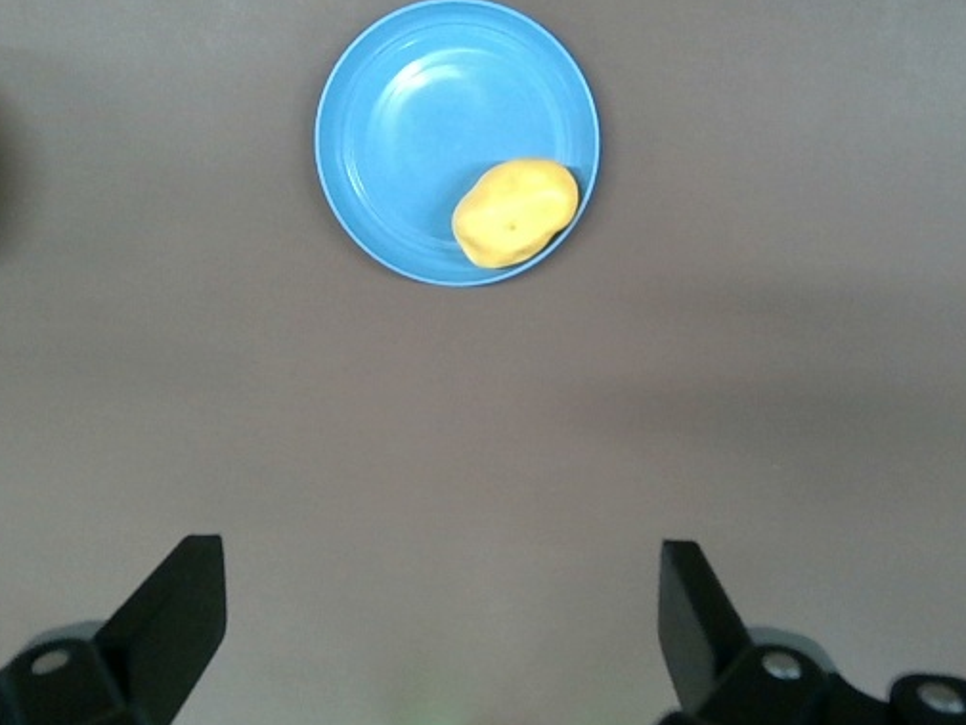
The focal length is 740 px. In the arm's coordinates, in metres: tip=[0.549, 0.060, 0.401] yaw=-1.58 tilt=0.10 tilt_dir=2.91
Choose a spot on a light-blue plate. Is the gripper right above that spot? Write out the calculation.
Light-blue plate: at (448, 90)
Going straight down, the gripper lands at: (488, 261)
Error right in the picture ≈ -0.028 m
Error up in the picture ≈ 0.118 m
Picture right, in the arm's axes = (cos(yaw), sin(yaw)) = (cos(-1.58), sin(-1.58)) = (-0.009, -1.000)
Picture up, in the arm's axes = (-sin(yaw), cos(yaw)) = (1.000, -0.009)
Move = error right * picture right + error up * picture up = -0.028 * (-0.009, -1.000) + 0.118 * (1.000, -0.009) = (0.118, 0.027) m
New position = tip + move = (0.549, 0.060) + (0.118, 0.027) = (0.667, 0.087) m
Distance to move = sqrt(0.118^2 + 0.027^2) = 0.121 m
Lined up (within 0.02 m)? 0.121 >= 0.02, so no
